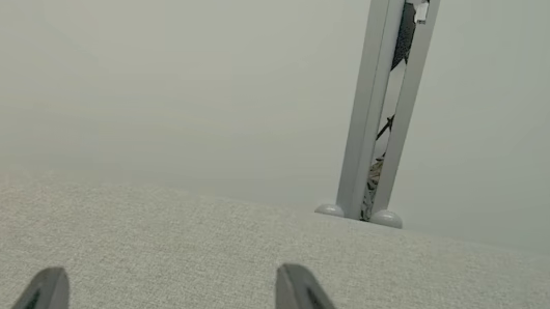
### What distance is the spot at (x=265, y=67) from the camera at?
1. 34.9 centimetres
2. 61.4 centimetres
2

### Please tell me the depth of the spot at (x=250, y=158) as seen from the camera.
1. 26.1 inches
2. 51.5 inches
1

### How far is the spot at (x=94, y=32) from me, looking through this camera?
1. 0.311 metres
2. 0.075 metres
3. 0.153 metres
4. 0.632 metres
4

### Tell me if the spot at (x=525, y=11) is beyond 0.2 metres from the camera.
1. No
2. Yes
2

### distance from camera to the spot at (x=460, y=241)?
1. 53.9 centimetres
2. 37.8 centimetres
2

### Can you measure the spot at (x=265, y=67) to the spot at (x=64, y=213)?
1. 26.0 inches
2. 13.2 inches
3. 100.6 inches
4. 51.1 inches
2

